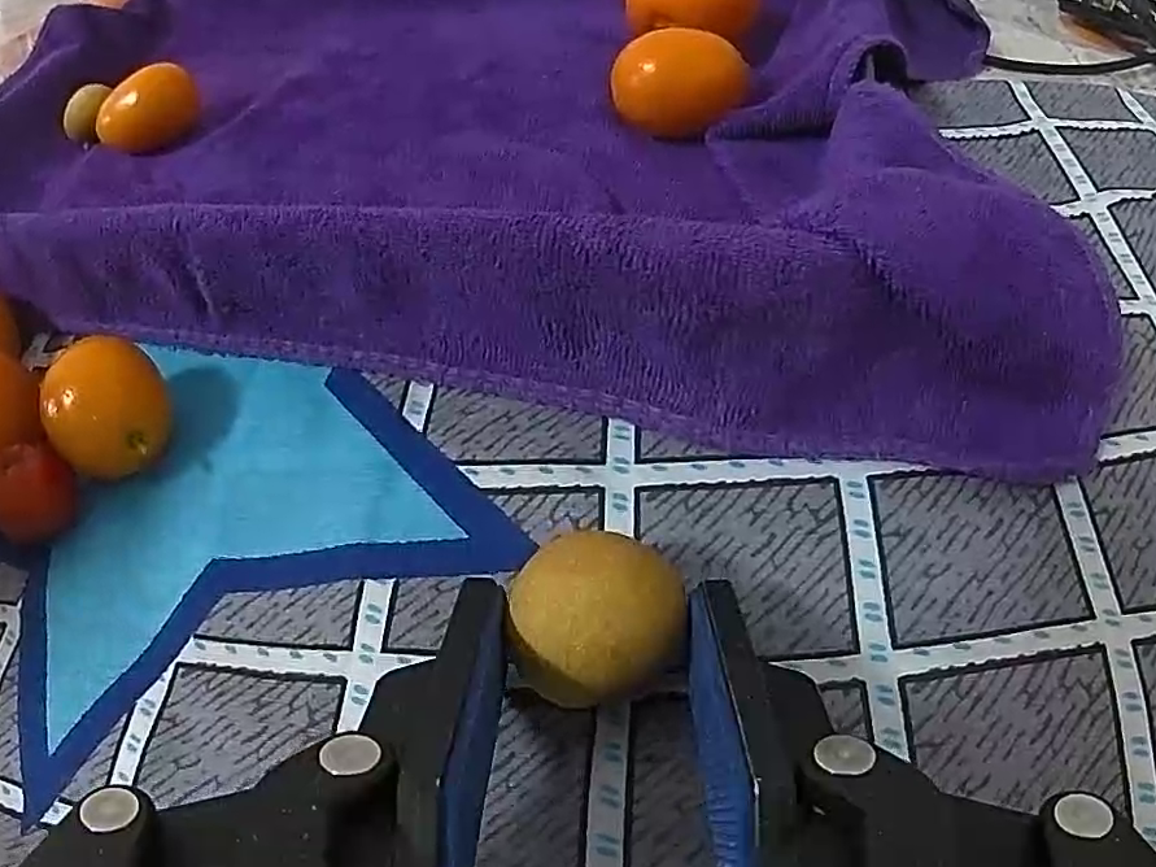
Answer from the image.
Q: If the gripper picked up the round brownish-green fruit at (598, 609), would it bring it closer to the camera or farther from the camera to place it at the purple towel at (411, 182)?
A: farther
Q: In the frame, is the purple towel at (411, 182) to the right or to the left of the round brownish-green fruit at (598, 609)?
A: left
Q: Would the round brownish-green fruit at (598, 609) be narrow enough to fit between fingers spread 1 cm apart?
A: no
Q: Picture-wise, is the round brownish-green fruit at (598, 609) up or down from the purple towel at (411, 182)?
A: down
